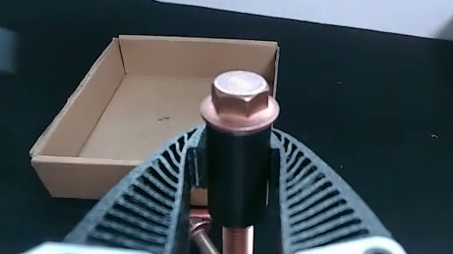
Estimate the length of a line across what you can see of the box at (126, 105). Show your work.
Actual span ≈ 19.0 cm
Opposite edges: (31, 162), (237, 40)
Apparent span = √((237 - 31)² + (162 - 40)²) = 239 px
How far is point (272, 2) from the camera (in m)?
0.491
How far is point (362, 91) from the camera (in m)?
0.382
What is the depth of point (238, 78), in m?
0.118
